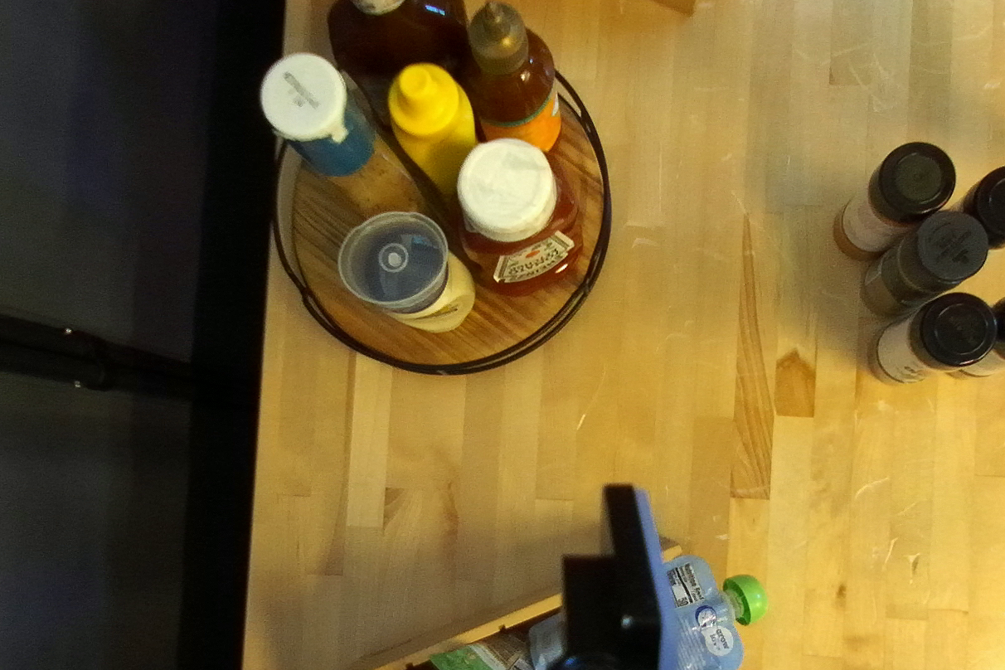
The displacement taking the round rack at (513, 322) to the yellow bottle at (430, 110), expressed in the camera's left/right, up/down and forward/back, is 4.3 cm to the left, 9.5 cm up and 14.2 cm back.
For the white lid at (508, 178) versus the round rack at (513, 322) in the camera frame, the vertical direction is up.
